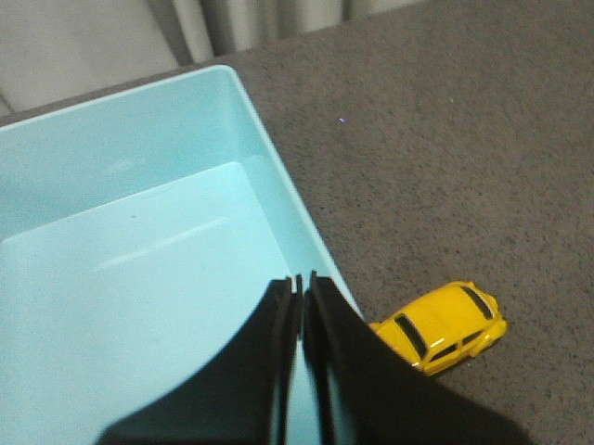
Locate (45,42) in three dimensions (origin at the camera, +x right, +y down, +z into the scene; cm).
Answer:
(-26.5, -16.8, 48.3)

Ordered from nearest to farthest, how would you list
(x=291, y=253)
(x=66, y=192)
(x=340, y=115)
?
(x=291, y=253), (x=66, y=192), (x=340, y=115)

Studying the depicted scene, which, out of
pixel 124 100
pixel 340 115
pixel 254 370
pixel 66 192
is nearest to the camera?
pixel 254 370

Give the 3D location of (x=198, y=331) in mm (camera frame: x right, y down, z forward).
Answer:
(-71, 93, 327)

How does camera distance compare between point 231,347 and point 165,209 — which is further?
point 165,209

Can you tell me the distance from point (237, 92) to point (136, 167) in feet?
0.395

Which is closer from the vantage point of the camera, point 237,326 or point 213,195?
point 237,326

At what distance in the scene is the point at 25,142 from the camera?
0.342 metres

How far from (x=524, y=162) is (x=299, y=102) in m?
0.226

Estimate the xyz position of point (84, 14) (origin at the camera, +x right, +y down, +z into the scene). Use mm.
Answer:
(-219, -193, 473)

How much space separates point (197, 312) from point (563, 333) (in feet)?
0.836

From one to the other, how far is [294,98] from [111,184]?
206 millimetres

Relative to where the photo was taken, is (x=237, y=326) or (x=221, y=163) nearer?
(x=237, y=326)

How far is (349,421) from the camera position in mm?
64

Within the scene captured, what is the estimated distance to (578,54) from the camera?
495 mm

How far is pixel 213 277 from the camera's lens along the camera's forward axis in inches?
13.97

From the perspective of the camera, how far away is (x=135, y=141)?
37.7 cm

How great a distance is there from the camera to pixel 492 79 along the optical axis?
480mm

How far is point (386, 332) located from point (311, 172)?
17.7cm

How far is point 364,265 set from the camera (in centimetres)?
35.4

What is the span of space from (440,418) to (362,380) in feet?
0.045

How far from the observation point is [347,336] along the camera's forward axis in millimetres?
87

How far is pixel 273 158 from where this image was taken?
292 millimetres
